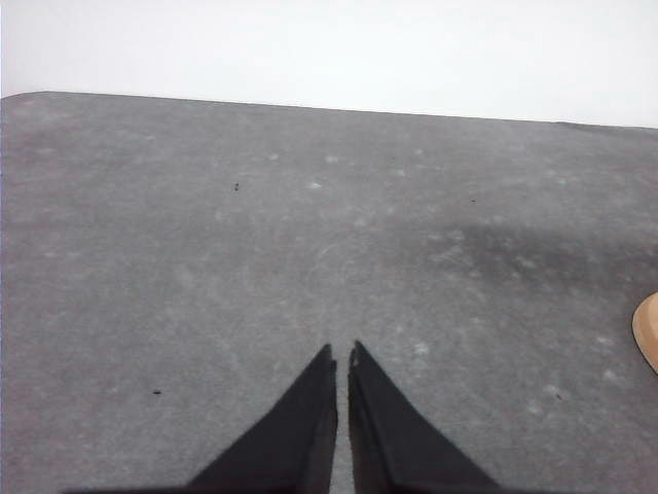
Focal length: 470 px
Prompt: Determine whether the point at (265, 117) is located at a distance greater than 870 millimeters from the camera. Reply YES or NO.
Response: NO.

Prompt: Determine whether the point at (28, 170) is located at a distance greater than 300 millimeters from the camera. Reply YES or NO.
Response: YES.

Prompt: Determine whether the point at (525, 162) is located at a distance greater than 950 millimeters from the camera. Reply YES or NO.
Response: NO.

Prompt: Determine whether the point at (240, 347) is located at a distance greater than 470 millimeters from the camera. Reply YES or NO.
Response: NO.

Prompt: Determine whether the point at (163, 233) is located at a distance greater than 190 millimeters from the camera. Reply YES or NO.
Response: YES.

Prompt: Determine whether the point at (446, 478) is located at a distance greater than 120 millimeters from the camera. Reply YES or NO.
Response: NO.

